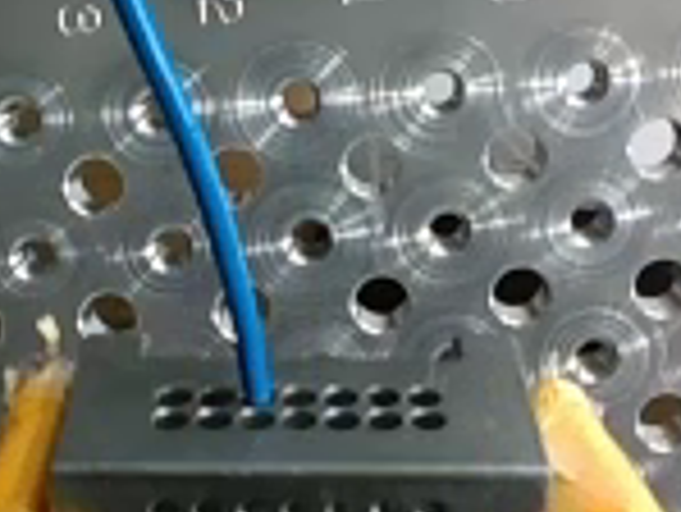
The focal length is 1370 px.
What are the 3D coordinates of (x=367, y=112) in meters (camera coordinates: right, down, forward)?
(0.004, -0.020, 0.193)

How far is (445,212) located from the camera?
0.199 meters

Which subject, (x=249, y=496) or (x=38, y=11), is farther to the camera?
(x=38, y=11)

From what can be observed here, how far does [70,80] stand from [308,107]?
3.4 cm

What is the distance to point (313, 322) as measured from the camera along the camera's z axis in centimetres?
20.0

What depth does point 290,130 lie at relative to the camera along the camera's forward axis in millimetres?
194

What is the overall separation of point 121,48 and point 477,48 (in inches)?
1.96

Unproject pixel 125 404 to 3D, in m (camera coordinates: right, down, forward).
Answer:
(-0.018, 0.013, 0.116)

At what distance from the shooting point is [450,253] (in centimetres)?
19.8

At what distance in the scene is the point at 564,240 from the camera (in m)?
0.197

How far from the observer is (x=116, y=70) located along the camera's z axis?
19.2 cm

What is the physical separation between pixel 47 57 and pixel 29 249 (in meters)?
0.028

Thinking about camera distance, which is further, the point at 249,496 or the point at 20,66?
the point at 20,66

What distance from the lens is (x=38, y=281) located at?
0.198 metres

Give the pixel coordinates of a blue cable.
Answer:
(134, 25)

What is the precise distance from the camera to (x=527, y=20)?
19.0 centimetres
